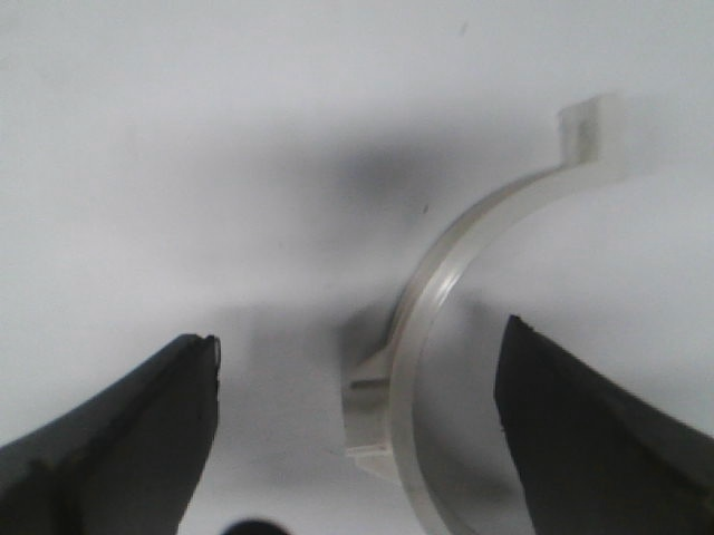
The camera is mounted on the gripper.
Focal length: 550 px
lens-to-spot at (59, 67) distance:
0.142 meters
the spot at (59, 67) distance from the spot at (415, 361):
0.118 meters
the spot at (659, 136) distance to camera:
0.153 meters
